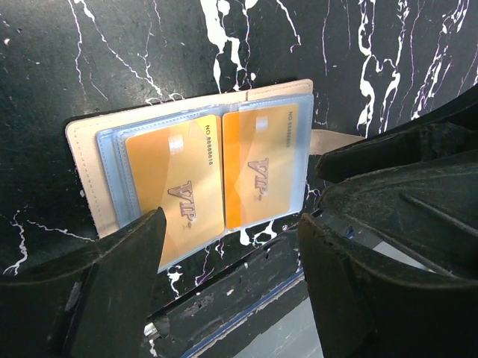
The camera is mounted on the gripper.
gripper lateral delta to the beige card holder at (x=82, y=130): 6.8 centimeters to the left
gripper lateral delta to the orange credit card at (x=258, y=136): 1.7 centimeters to the right
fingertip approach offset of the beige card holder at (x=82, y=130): 2.2 centimeters
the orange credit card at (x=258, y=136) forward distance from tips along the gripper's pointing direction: 6.1 centimeters
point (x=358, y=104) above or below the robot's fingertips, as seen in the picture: above
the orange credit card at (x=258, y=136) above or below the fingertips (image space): above
